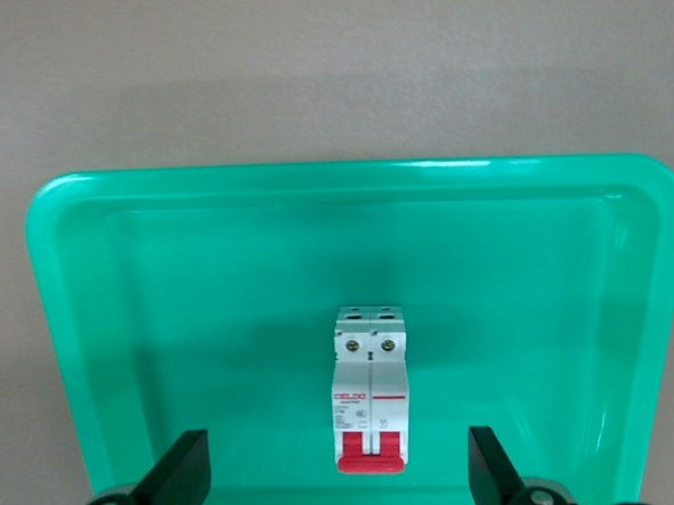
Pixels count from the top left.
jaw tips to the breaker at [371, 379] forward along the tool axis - 4.5 cm.
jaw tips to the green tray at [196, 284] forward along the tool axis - 9.9 cm.
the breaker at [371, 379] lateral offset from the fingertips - 1.3 cm to the right.
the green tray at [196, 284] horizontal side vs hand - Left.
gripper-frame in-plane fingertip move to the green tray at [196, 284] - 8.8 cm to the left, 4.3 cm up.
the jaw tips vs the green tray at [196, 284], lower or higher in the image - Lower.
